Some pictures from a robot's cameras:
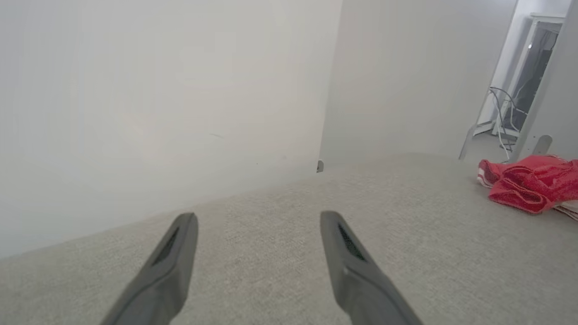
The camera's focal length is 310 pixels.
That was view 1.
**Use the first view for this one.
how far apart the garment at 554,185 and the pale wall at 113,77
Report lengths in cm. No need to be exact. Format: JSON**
{"value_cm": 53}

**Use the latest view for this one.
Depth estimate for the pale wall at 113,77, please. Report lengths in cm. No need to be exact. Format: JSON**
{"value_cm": 37}

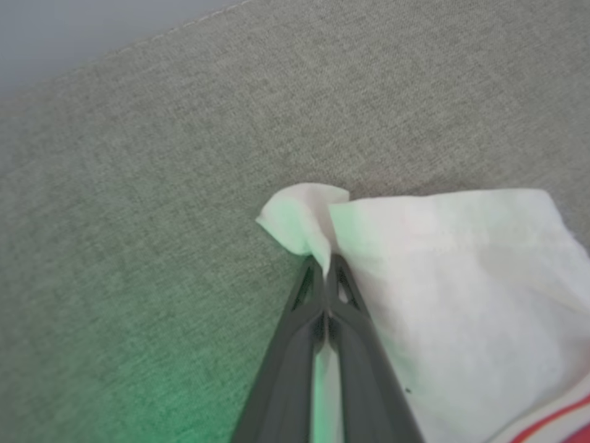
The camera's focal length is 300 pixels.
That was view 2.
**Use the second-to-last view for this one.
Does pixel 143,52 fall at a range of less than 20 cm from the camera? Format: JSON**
{"value": false}

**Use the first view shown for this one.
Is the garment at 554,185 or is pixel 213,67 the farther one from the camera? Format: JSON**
{"value": "pixel 213,67"}

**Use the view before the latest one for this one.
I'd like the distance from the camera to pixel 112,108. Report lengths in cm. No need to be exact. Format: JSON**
{"value_cm": 38}

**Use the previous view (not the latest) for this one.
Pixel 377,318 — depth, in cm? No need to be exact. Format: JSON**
{"value_cm": 7}

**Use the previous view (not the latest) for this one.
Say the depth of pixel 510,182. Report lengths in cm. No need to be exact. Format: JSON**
{"value_cm": 37}

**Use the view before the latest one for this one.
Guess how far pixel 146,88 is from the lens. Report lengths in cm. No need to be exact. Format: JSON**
{"value_cm": 40}

